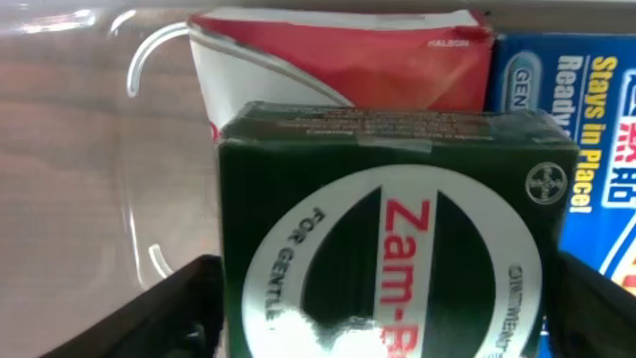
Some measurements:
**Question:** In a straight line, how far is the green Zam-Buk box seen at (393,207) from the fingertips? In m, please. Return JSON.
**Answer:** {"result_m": 0.026}

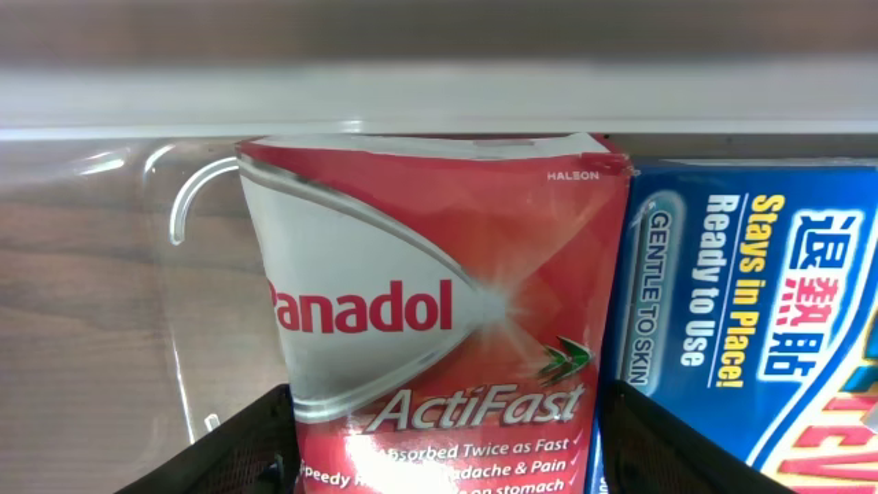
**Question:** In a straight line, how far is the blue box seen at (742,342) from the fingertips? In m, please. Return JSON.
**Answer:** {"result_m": 0.065}

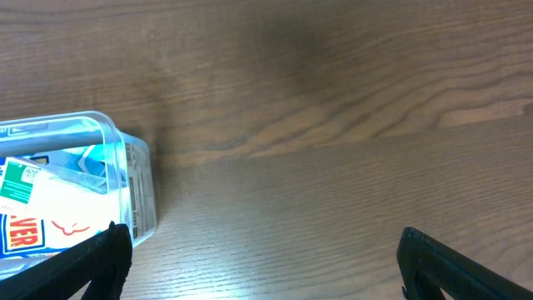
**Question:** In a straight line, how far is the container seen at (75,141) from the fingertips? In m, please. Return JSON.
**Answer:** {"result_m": 0.267}

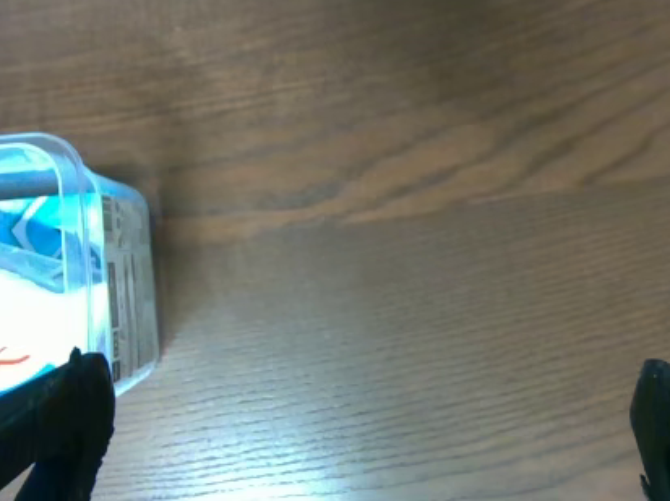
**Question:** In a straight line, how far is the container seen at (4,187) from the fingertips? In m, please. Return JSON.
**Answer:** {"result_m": 0.262}

